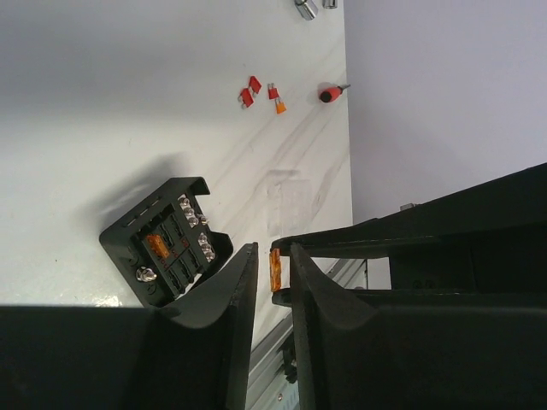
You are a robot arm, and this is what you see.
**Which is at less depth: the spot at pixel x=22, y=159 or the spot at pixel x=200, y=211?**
spot at pixel x=22, y=159

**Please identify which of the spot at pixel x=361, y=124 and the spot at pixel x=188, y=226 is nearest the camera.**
spot at pixel x=188, y=226

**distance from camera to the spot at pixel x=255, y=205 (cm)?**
40.3

